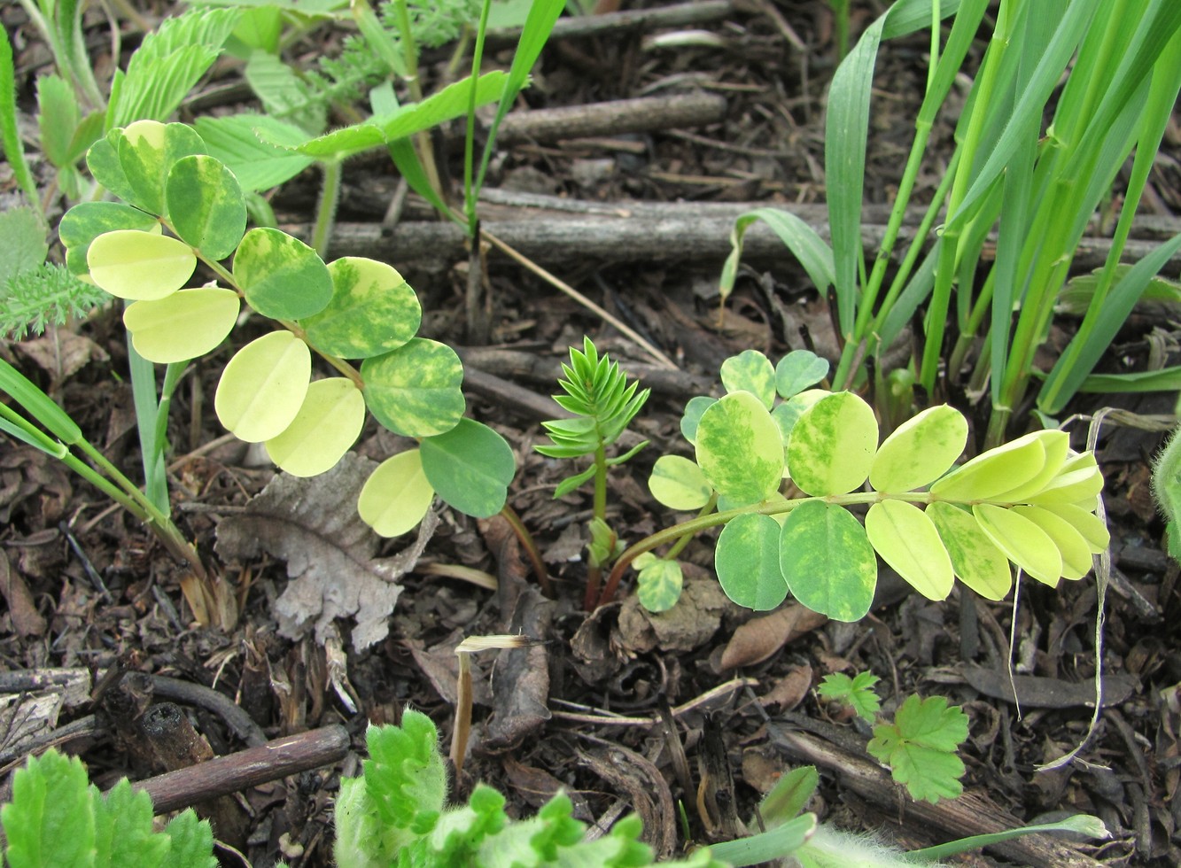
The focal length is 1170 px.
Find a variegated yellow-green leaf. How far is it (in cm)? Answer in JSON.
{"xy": [364, 311], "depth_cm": 16.8}
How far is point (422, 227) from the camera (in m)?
0.252
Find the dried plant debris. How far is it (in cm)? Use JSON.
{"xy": [322, 553], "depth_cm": 21.2}
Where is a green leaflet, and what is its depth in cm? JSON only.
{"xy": [828, 561], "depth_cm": 15.6}
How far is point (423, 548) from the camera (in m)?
0.213
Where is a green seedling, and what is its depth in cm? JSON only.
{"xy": [593, 439], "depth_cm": 17.4}
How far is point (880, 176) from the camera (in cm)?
28.8
